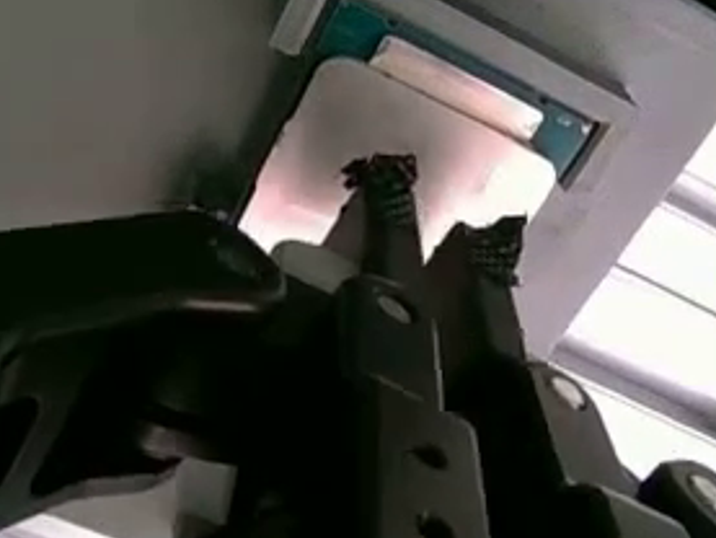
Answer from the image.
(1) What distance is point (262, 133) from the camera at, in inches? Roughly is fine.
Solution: Depth: 7 in.
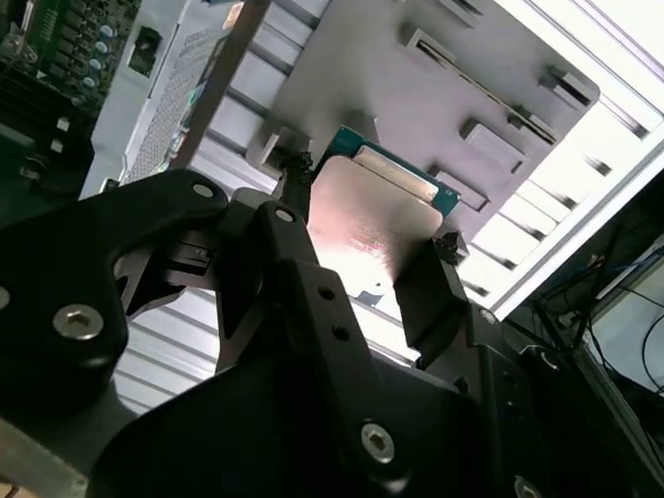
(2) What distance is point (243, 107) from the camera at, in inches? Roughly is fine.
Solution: Depth: 15 in.
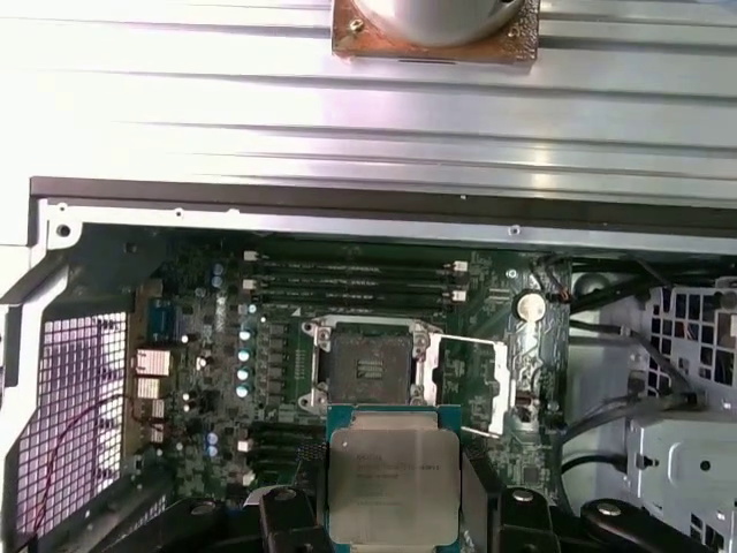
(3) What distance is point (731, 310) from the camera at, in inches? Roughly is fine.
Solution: Depth: 10 in.
